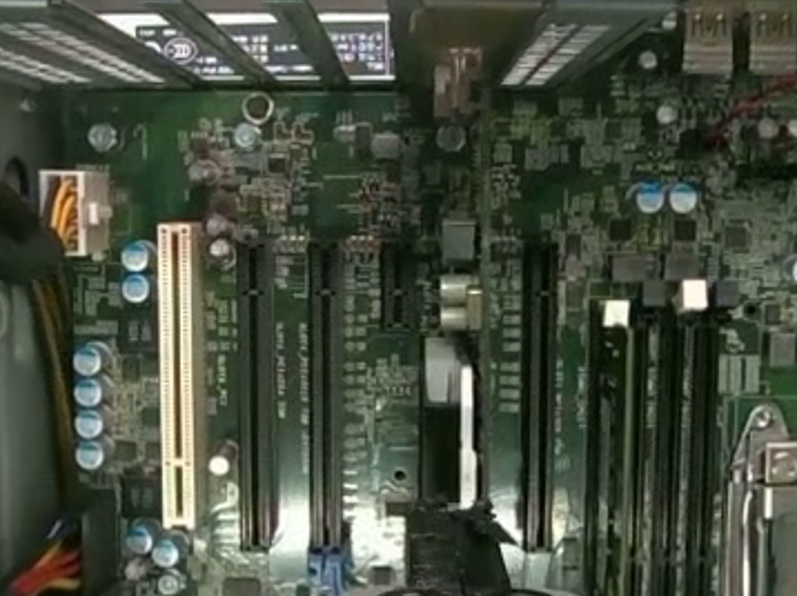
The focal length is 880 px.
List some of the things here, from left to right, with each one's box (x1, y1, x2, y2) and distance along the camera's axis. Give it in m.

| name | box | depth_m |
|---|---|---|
| blue cylindrical capacitor | [71, 340, 114, 378] | 0.249 |
| blue cylindrical capacitor | [120, 240, 156, 274] | 0.247 |
| blue cylindrical capacitor | [120, 274, 151, 305] | 0.247 |
| blue cylindrical capacitor | [125, 520, 158, 556] | 0.252 |
| metal expansion slot cover | [156, 222, 205, 527] | 0.243 |
| black memory slot | [236, 245, 278, 549] | 0.255 |
| black memory slot | [305, 245, 345, 547] | 0.256 |
| black memory slot | [521, 245, 559, 549] | 0.248 |

